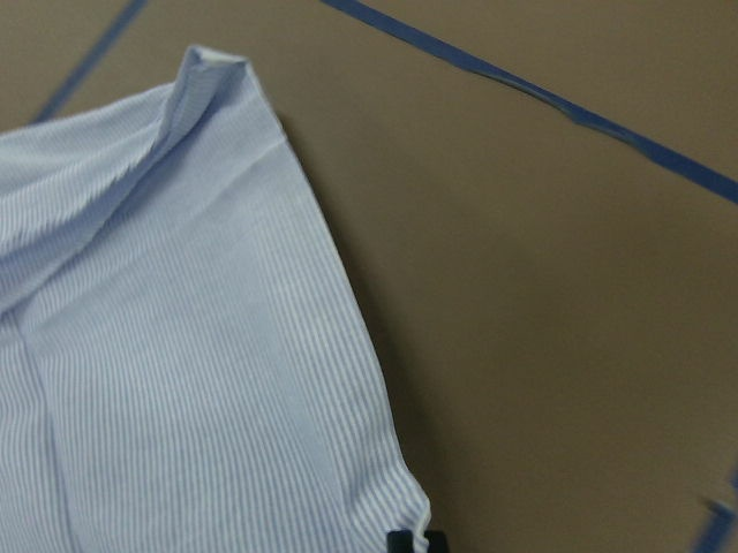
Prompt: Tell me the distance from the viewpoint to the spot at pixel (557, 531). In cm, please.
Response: I'd say 22.3 cm.

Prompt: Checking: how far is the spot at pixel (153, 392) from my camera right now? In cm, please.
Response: Depth: 24.5 cm.

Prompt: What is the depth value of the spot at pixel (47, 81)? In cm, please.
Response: That's 29.5 cm.

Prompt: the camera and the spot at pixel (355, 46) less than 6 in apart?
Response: No.

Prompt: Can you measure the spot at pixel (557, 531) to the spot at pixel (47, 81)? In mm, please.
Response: Best guess: 343 mm.

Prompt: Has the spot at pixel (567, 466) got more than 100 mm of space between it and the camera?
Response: Yes.

